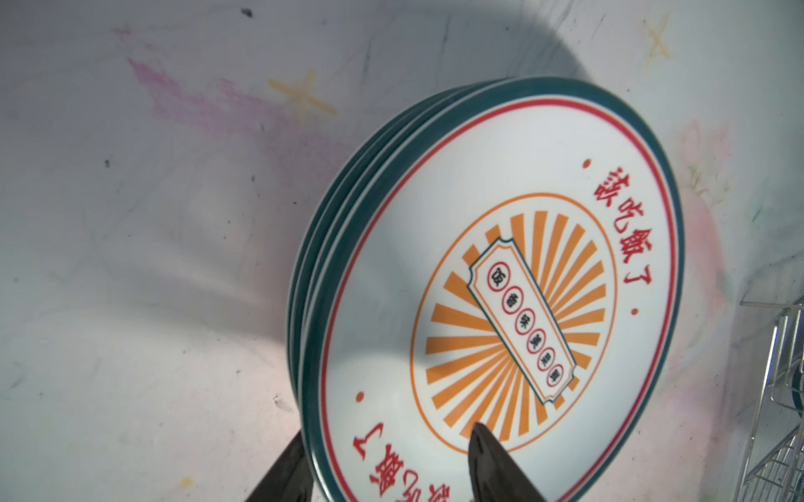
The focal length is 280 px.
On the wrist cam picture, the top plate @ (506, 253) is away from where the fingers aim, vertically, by 43 millimetres up.
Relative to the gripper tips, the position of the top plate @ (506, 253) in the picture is higher.
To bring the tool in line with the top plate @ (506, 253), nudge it right.
